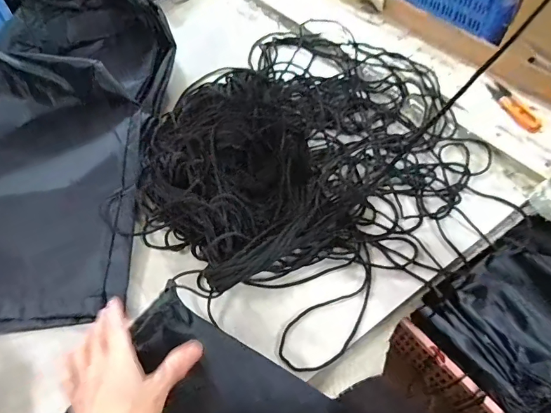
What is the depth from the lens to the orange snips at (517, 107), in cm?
53.9
